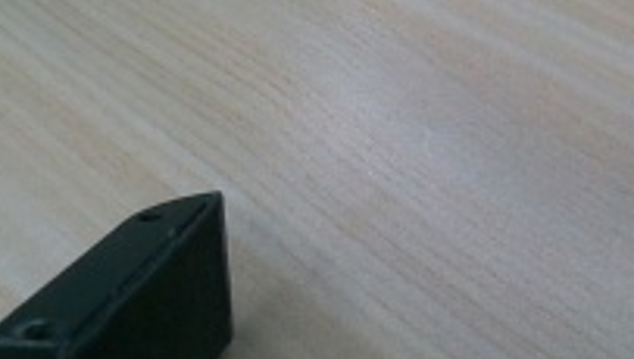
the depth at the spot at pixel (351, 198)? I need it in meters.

0.114 meters

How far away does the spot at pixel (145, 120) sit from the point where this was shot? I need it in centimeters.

12.8 centimeters

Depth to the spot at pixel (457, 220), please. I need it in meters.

0.109 meters

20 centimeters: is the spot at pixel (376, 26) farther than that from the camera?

No

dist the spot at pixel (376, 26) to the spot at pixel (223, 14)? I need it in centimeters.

3.0 centimeters

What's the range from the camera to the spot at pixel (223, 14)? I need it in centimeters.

13.8 centimeters

